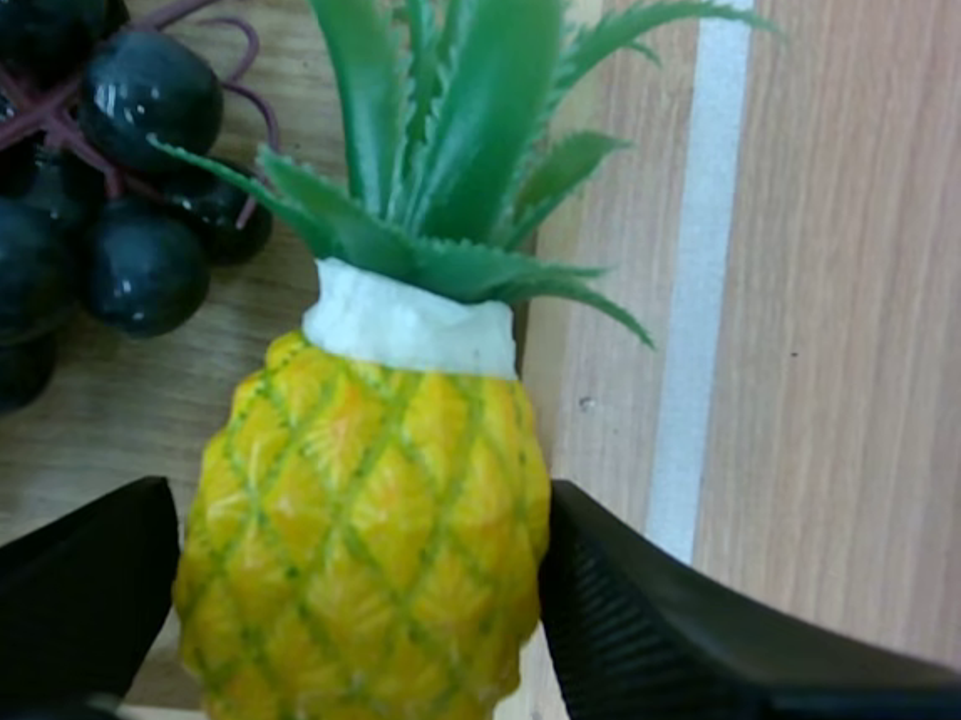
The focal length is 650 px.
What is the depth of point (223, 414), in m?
0.14
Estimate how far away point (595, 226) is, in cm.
14.5
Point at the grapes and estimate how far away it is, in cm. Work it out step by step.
Position in the image: (144, 94)
Opposite edges: (113, 159), (189, 49)
Apparent size = √((189 − 113)² + (159 − 49)²) = 134 px
Real size ≈ 2.1 cm
Depth = focal length × real size ÷ apparent size = 650 × 2.1 ÷ 134 = 10.2 cm
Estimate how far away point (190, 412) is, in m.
0.14
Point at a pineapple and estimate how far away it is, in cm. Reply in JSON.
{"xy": [365, 545], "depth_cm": 8.0}
